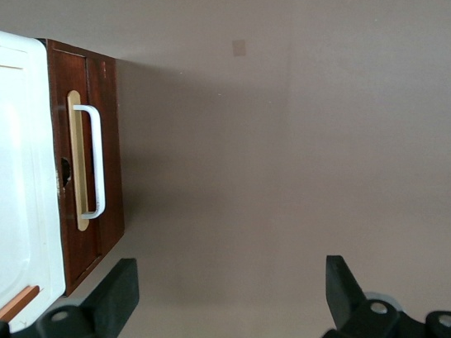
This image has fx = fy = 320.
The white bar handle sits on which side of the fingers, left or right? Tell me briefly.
From what I can see, left.
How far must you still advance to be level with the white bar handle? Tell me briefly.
30.5 centimeters or so.
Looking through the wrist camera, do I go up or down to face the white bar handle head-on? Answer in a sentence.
Move up in the image.
